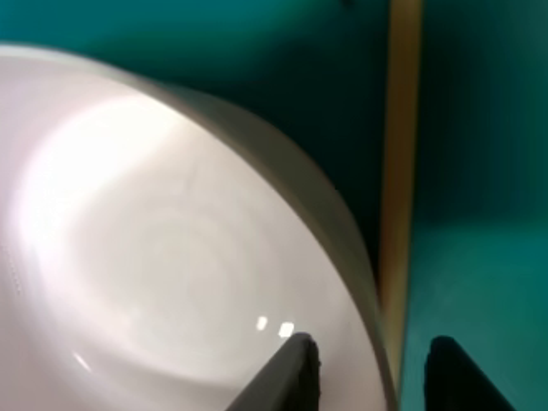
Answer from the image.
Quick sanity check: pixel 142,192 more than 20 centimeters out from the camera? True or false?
false
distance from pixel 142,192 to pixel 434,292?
7.4 centimeters
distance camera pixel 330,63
11.8 centimeters
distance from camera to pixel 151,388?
14.9 centimeters
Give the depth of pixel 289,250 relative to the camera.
13.0 centimeters
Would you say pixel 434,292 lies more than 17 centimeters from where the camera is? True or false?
false
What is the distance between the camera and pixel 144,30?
13.1 centimeters
